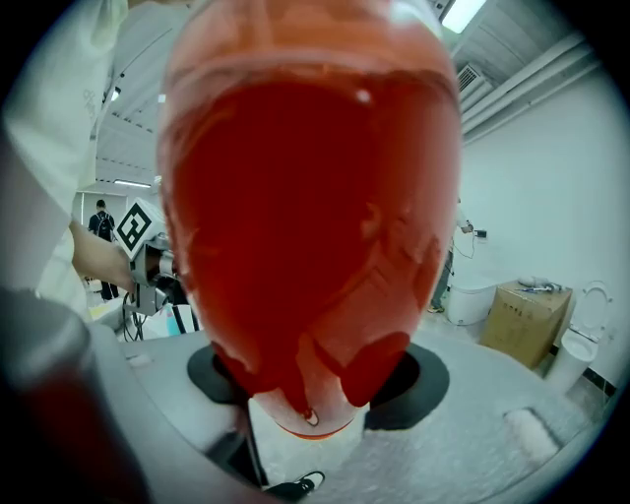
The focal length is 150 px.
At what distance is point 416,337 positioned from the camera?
3.895 feet

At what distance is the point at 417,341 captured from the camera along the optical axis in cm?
113.9
